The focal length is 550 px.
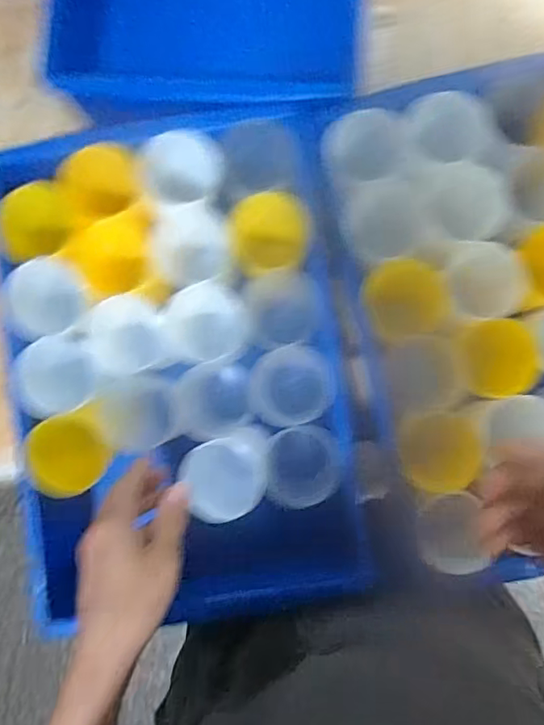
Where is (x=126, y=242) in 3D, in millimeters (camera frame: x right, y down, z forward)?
(-121, -100, 464)

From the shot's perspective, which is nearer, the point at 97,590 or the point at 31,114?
the point at 97,590

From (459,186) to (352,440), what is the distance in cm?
22.5

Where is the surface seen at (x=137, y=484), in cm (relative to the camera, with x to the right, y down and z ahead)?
(-9.7, 8.8, 39.6)

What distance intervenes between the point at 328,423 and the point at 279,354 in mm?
71

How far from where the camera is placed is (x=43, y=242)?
18.83 inches

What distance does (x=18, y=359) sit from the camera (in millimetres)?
451

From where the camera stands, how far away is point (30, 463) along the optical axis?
44.2 centimetres

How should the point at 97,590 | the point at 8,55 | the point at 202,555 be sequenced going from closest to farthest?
the point at 97,590
the point at 202,555
the point at 8,55

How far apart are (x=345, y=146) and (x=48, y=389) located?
1.030ft

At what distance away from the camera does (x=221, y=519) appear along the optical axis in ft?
1.413

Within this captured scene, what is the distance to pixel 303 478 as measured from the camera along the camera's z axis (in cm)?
44.1

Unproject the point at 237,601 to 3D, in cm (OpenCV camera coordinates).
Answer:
(-2.8, 19.4, 43.9)

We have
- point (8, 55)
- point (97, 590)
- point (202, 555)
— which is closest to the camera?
point (97, 590)

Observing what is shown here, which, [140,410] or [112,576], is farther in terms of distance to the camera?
[140,410]

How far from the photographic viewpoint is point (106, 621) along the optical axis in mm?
335

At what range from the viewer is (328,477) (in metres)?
0.439

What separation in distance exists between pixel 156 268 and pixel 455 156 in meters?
0.268

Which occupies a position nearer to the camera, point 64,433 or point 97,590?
point 97,590

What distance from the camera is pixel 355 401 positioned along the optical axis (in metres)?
0.442

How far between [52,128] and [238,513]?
0.485m

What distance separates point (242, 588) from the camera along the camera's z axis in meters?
0.440

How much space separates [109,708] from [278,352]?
27.2 cm
